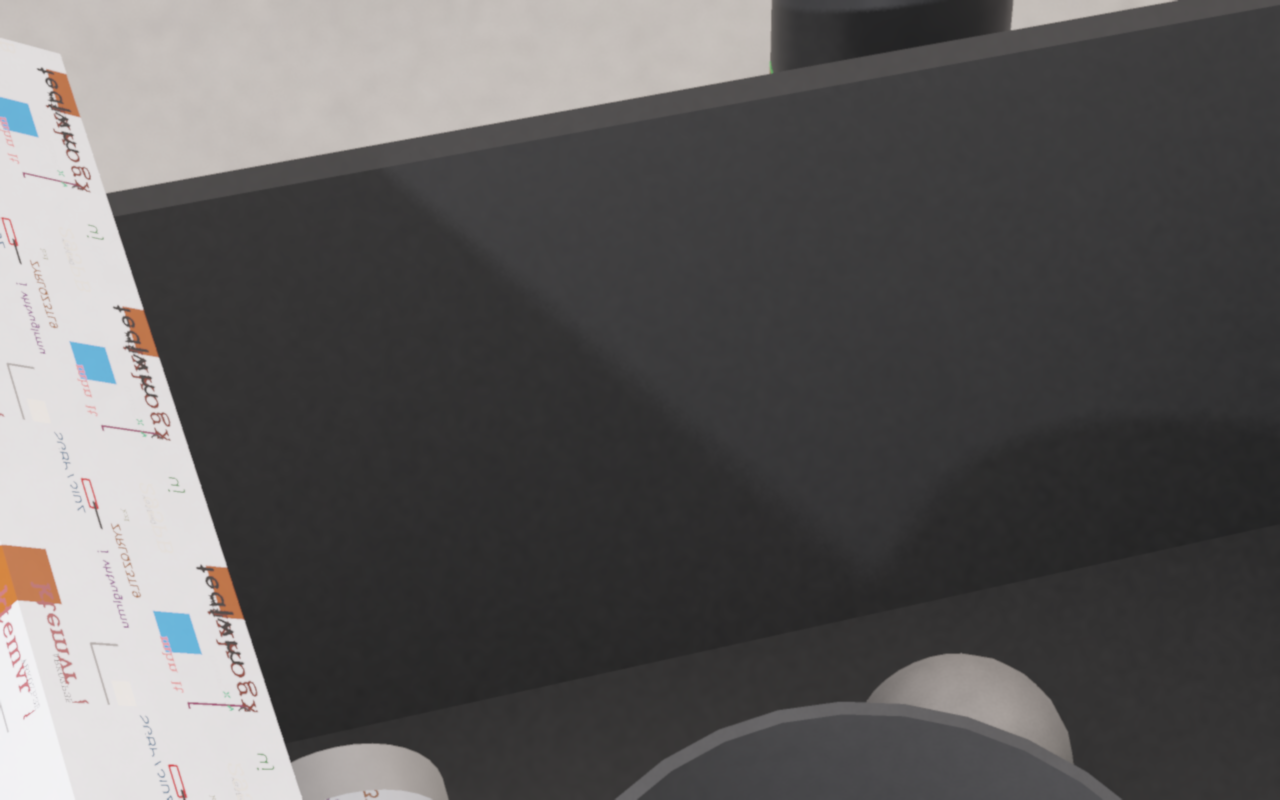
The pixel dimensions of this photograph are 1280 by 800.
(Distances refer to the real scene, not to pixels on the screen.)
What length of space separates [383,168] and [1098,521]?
29.9cm

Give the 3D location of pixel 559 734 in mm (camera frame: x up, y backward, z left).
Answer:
(-105, -901, 25)

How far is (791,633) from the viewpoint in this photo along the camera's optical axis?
3.057 ft

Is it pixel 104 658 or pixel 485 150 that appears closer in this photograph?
pixel 104 658

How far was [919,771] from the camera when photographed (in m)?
0.662

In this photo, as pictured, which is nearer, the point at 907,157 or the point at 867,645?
the point at 907,157

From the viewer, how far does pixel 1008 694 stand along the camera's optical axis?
825 millimetres

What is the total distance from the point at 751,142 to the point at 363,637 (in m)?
0.204

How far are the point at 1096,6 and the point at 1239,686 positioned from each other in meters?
0.519

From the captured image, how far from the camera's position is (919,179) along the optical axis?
32.25 inches

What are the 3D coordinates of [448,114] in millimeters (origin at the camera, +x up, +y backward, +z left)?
(140, -1401, 94)

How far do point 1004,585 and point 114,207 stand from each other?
34.3cm

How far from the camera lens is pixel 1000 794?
660 mm

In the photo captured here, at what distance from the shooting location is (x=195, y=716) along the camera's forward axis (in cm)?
55.4

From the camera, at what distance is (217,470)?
81.7 centimetres

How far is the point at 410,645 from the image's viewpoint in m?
0.886

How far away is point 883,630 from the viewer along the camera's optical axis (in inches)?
36.70

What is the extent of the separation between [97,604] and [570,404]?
0.301 metres

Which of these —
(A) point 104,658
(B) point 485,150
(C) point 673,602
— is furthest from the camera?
(C) point 673,602

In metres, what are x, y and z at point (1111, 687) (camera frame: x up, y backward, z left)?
(-0.092, -0.913, -0.150)

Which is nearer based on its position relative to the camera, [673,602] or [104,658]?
[104,658]

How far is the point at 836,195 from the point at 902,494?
129 millimetres

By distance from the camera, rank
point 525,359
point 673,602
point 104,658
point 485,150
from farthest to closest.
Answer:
point 673,602 > point 525,359 > point 485,150 > point 104,658
